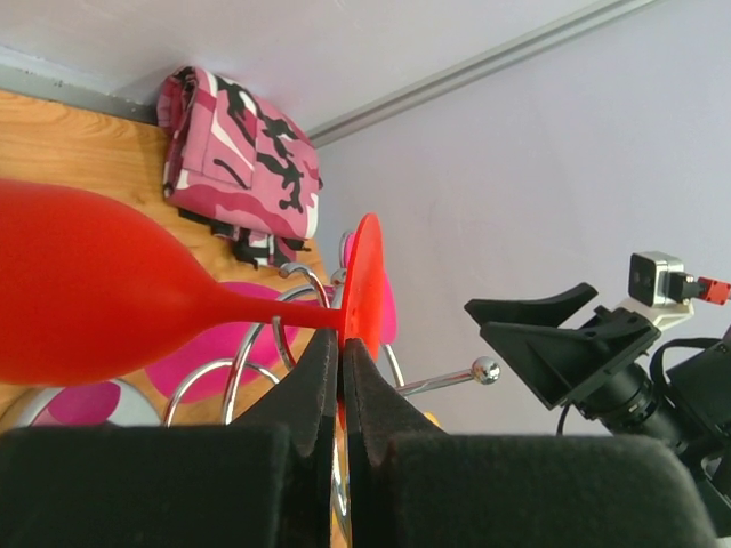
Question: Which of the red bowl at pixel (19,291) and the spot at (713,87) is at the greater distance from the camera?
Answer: The spot at (713,87)

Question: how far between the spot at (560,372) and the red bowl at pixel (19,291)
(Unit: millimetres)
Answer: 368 millimeters

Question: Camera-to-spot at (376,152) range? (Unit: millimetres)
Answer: 878 millimeters

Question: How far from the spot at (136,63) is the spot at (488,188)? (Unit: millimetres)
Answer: 560 millimeters

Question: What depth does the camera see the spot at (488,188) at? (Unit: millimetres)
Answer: 830 millimeters

